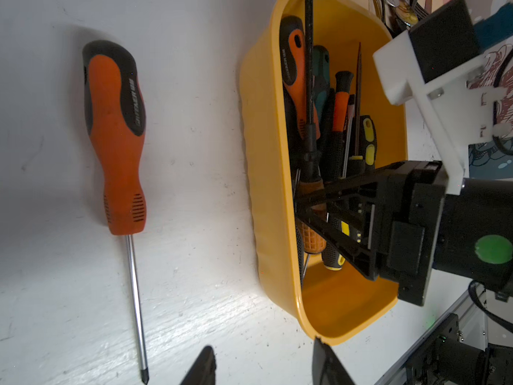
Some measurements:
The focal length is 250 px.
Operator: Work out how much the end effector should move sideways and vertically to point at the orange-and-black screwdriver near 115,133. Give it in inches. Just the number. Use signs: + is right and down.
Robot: [-3.2, -2.6]
